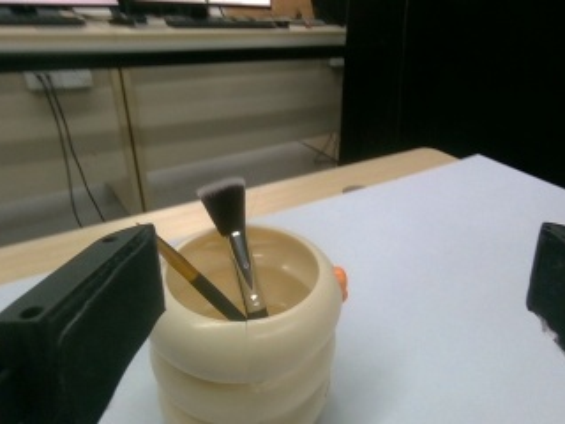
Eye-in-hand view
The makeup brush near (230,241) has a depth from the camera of 22.0 centimeters.
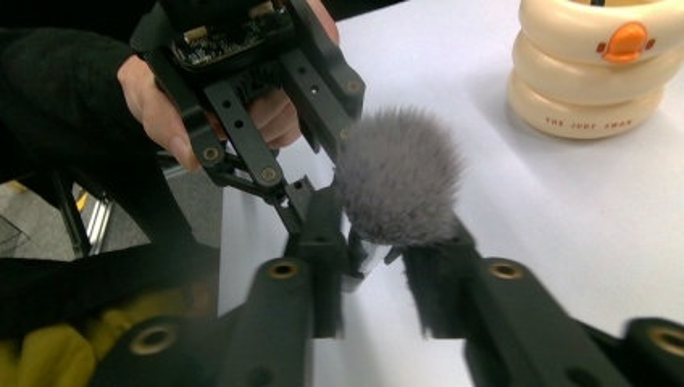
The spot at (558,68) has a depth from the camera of 22.9 centimeters.
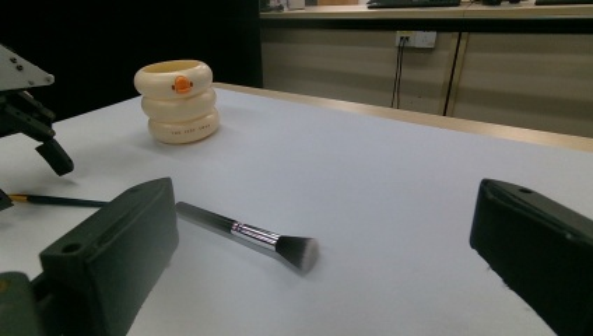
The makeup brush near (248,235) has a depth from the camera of 24.9 centimeters.
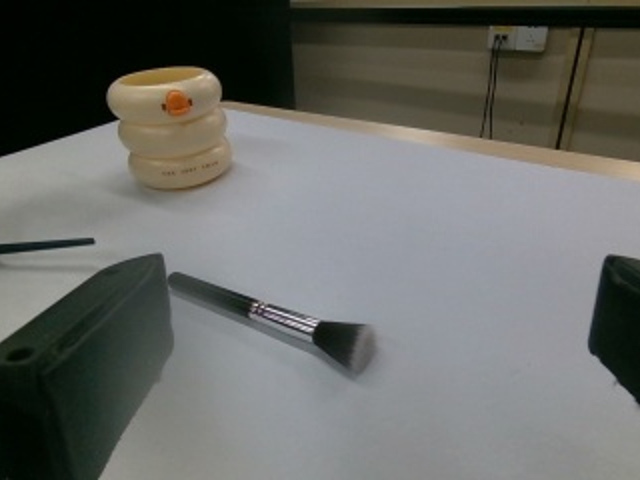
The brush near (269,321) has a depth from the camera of 24.9 centimeters.
